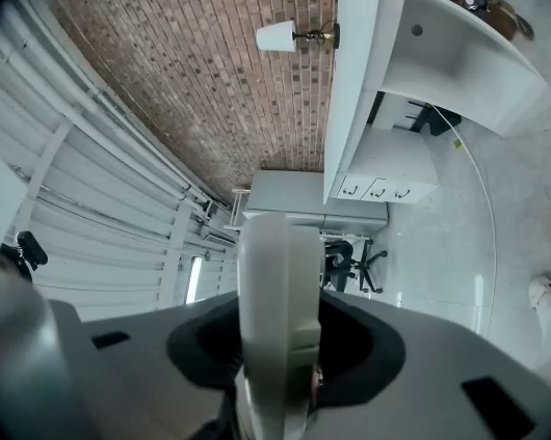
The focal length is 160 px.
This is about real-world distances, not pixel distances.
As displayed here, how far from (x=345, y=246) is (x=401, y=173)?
39.79 inches

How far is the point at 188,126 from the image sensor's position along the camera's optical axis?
1.247 meters

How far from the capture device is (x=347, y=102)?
1.564ft

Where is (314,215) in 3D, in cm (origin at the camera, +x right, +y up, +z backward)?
(37.2, 4.4, -146.7)

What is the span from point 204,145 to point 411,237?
212.1 centimetres

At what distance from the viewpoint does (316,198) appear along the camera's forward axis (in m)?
1.515

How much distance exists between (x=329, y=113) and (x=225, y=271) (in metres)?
3.972

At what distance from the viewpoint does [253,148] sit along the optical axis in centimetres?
149.5

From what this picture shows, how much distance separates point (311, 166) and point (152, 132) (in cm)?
178.4

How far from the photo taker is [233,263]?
4.246 metres

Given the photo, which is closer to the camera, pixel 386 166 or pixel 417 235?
pixel 386 166

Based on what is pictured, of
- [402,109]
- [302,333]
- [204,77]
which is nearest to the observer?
[302,333]

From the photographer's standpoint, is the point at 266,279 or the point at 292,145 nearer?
the point at 266,279

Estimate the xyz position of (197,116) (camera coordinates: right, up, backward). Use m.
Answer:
(-0.692, 0.886, -1.137)

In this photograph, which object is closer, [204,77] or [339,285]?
[204,77]

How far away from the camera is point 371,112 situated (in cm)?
80.6

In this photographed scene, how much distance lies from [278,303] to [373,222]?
5.219 feet

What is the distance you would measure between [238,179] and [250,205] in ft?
2.342

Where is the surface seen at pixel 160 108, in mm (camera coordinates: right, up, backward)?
(-1026, 964, -1030)

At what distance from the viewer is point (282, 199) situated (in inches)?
61.81

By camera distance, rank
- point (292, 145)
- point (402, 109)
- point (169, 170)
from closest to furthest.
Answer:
point (402, 109) < point (292, 145) < point (169, 170)

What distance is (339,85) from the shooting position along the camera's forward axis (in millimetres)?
578

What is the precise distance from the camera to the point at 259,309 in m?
0.067
